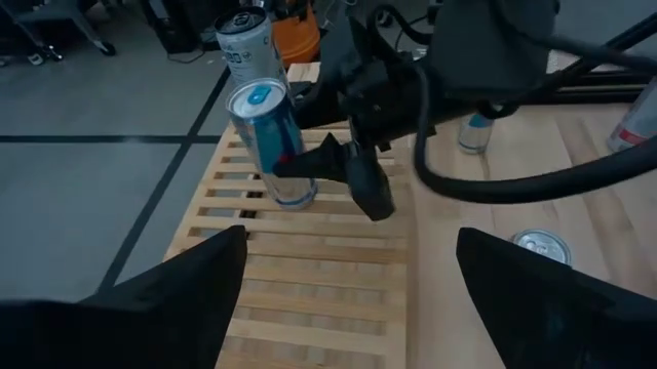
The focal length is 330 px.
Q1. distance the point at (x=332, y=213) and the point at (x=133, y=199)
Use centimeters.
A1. 188 cm

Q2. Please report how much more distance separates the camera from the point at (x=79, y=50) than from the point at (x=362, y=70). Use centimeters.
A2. 304 cm

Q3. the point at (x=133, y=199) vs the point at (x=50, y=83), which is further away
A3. The point at (x=50, y=83)

